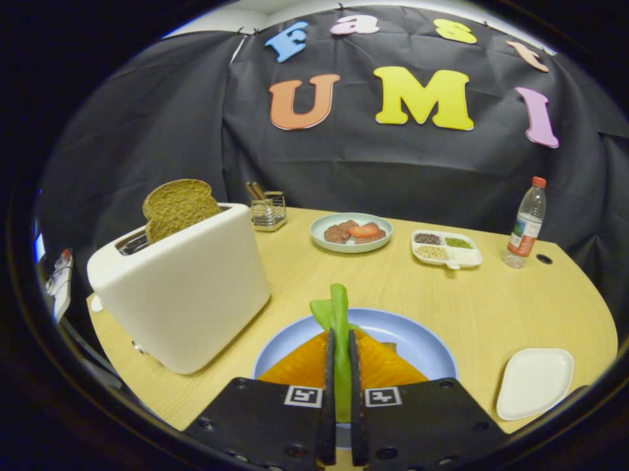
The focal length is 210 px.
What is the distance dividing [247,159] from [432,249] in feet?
2.814

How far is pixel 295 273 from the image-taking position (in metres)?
0.376

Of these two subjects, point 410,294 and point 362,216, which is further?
point 362,216

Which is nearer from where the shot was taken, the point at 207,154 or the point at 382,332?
the point at 382,332

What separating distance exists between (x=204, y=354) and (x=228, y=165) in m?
0.931

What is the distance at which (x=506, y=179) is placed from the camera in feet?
1.528

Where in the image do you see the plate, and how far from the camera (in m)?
[414, 339], 0.190 m

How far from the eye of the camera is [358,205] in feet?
2.514

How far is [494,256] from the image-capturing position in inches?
14.25

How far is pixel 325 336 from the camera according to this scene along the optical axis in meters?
0.127

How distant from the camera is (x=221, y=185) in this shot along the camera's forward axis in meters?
0.906

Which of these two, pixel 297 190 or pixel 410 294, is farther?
pixel 297 190

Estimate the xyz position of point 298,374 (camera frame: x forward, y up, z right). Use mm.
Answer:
(81, -77, -12)

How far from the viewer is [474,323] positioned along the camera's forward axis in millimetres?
203

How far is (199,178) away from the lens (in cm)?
81.5

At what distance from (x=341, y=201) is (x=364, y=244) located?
1.345ft

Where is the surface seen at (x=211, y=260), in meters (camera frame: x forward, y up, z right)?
(0.196, -0.028, -0.106)

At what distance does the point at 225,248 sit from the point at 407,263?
0.329 m
